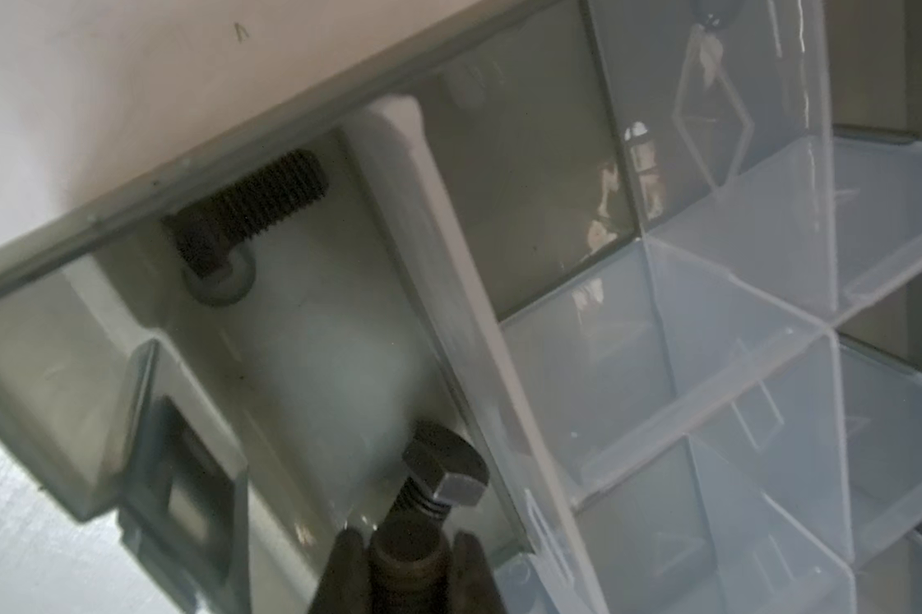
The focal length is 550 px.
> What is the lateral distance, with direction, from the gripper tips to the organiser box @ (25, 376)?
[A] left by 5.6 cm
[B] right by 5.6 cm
A
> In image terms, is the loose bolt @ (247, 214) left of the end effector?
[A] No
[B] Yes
B
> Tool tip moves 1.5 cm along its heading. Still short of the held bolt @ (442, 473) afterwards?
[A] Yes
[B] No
A
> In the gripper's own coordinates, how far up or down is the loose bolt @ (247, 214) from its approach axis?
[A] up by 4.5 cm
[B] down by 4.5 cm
A
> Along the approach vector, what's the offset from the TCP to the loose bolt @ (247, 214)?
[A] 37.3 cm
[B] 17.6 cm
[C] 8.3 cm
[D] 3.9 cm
D
